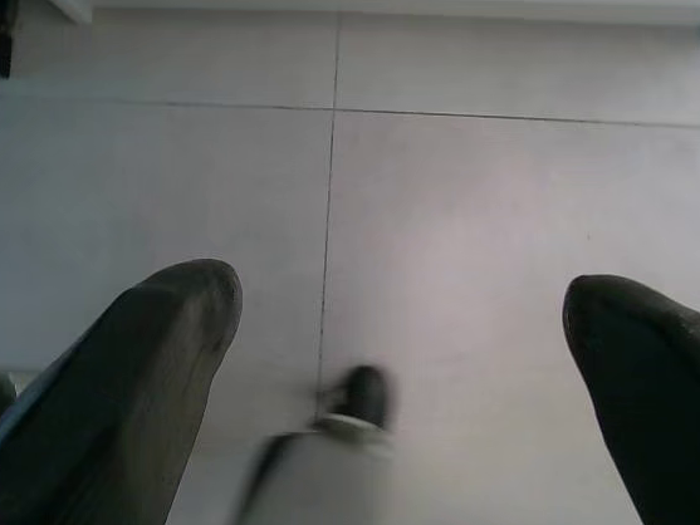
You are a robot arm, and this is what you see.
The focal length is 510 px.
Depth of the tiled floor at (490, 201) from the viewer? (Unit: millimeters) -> around 651 millimeters
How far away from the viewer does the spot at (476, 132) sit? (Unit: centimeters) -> around 65.6 centimeters
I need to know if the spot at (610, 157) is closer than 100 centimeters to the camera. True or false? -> true
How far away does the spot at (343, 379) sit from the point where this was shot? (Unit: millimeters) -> around 644 millimeters
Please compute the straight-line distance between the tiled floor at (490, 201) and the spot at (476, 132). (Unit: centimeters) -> around 9.3 centimeters
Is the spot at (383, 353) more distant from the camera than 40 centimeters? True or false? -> true
